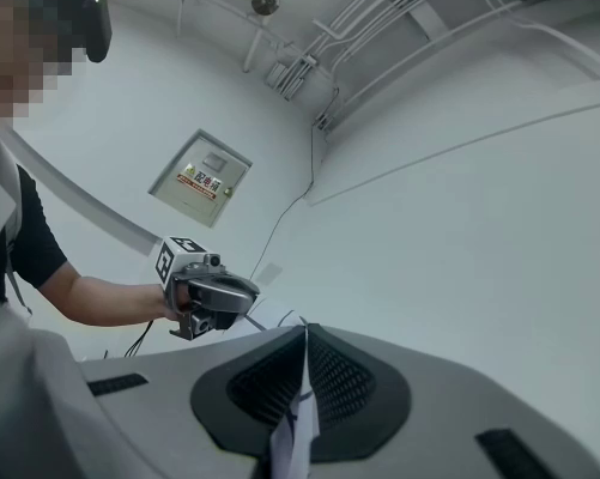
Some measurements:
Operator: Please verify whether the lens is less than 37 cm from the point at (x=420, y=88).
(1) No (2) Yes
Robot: 1
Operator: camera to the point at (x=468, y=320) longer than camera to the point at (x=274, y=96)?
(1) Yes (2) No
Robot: 2
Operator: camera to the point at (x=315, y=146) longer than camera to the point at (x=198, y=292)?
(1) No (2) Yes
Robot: 2
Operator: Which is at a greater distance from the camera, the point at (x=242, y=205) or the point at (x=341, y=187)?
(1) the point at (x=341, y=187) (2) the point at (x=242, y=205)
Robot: 2
